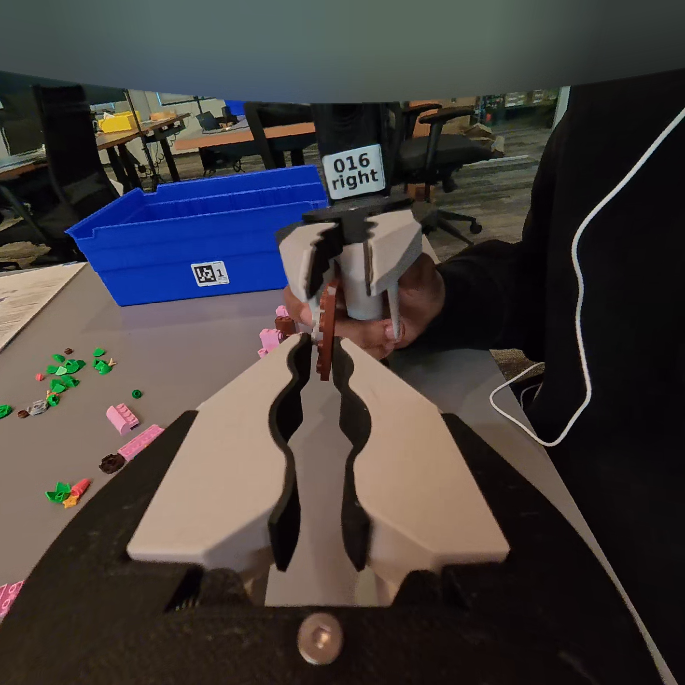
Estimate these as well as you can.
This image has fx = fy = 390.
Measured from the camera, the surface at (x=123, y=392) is 34.9 centimetres away.
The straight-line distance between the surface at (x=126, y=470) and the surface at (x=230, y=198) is 61.0 centimetres.
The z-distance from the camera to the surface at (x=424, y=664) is 4.5 centimetres.
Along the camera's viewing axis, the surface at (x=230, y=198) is 61.8 centimetres out.
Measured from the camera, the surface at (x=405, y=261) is 17.5 centimetres away.
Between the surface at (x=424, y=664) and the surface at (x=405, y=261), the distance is 15.1 centimetres.
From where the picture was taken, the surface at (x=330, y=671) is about 4.4 centimetres away.
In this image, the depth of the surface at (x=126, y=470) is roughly 7.5 centimetres.
